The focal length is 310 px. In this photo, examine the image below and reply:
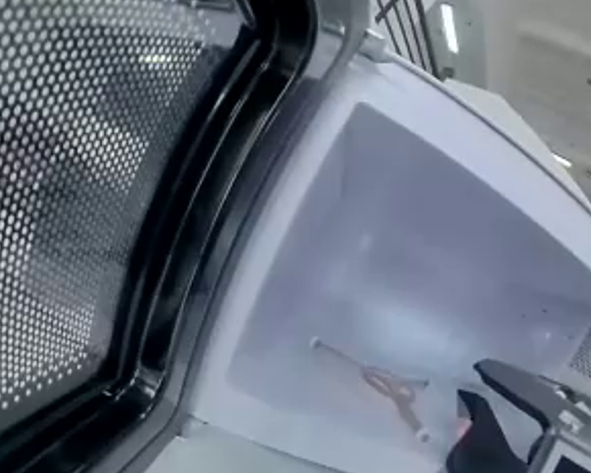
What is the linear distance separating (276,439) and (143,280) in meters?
0.130

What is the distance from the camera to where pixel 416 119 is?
16.2 centimetres

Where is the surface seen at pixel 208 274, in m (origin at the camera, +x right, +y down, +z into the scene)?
(-0.038, 0.015, 0.144)

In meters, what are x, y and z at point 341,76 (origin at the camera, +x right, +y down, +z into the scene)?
(0.018, -0.082, 0.160)

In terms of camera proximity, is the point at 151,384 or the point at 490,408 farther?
the point at 490,408

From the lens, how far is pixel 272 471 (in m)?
0.162

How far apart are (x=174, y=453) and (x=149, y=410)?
0.169 feet

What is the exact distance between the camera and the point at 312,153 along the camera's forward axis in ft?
0.551

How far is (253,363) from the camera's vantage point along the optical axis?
20.3 cm

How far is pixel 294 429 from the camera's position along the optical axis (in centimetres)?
17.5

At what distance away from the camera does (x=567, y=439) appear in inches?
2.58

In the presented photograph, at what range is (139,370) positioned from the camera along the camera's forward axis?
130 millimetres

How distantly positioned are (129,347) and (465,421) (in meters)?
0.214

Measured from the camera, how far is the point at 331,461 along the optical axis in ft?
0.563

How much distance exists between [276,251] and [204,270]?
4.2 centimetres

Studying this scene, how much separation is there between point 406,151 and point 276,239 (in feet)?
0.298

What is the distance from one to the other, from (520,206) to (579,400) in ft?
0.434

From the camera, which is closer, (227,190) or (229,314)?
(227,190)

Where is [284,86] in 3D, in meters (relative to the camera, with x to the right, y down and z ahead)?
(-0.007, -0.060, 0.130)

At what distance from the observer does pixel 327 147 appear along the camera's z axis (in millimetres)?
168
